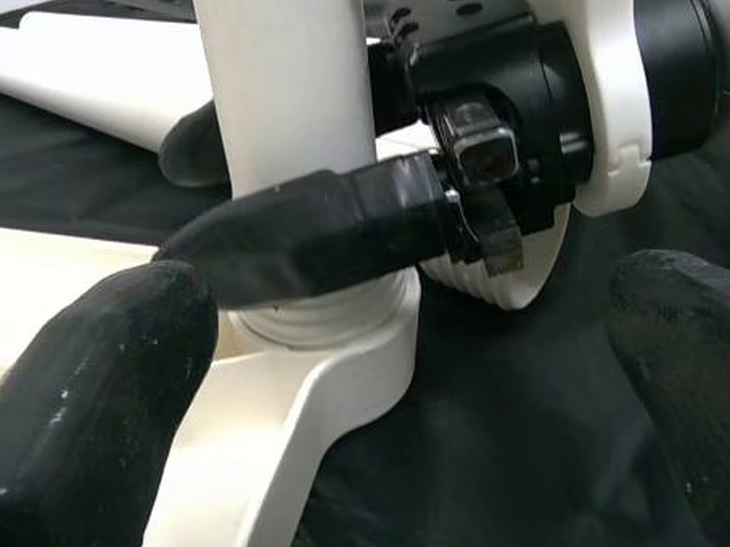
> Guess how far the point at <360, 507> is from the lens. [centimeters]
17.2 centimeters
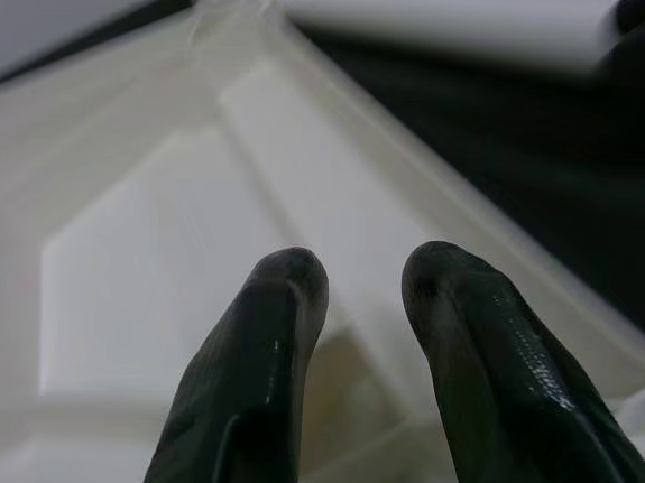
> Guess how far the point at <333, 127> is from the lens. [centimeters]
21.1 centimeters
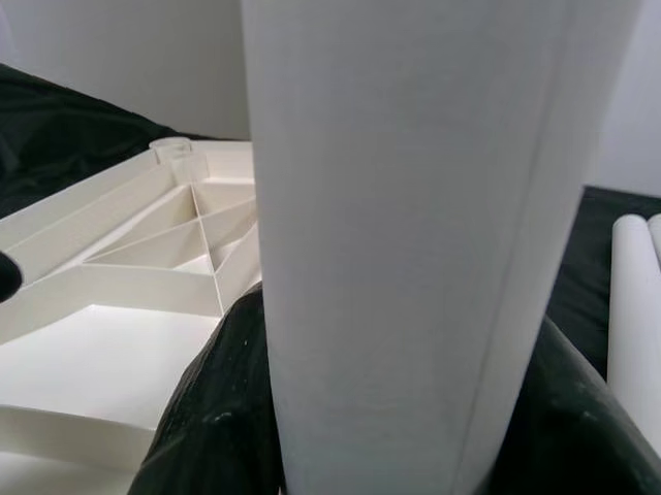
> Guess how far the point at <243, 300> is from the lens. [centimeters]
7.9 centimeters
